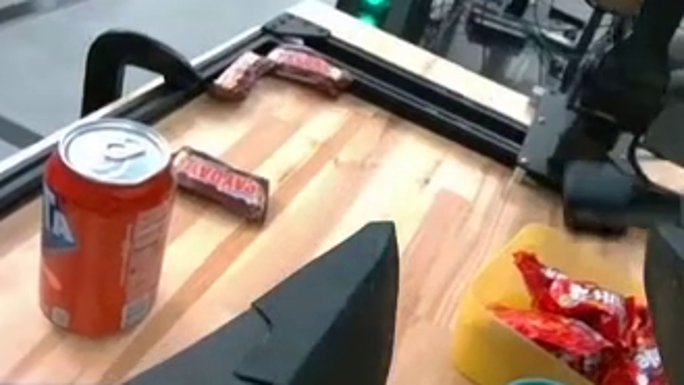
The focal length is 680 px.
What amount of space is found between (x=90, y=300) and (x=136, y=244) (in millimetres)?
48

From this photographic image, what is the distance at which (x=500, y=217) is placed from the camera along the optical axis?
63.8 centimetres

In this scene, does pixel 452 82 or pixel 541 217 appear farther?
pixel 452 82

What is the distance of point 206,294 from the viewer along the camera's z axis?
0.489 meters

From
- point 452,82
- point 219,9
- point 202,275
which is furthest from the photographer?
point 219,9

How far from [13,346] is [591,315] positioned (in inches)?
14.07

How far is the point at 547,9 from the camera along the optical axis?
293.7cm

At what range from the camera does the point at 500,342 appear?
0.443 m

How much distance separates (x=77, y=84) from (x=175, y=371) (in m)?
2.264

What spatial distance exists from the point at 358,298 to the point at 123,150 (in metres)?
0.336

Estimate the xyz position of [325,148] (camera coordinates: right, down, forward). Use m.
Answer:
(-0.013, -0.042, 0.657)

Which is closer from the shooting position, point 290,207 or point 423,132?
point 290,207

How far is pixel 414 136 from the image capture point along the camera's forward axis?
2.342ft

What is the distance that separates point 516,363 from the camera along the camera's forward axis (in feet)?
1.438

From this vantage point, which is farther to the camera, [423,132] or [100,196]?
[423,132]

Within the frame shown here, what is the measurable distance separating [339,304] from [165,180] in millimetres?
331

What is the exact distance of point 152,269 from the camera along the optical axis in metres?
0.430

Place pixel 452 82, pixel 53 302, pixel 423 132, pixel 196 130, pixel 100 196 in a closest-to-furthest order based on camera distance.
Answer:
pixel 100 196 < pixel 53 302 < pixel 196 130 < pixel 423 132 < pixel 452 82

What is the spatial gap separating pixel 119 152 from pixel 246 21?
8.230ft

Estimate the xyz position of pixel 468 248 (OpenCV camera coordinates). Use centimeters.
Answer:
(11.3, 5.0, 59.0)

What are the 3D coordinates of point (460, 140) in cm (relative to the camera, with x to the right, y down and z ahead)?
(13.0, -5.7, 72.5)

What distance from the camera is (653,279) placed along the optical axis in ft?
0.311

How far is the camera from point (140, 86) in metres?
0.659
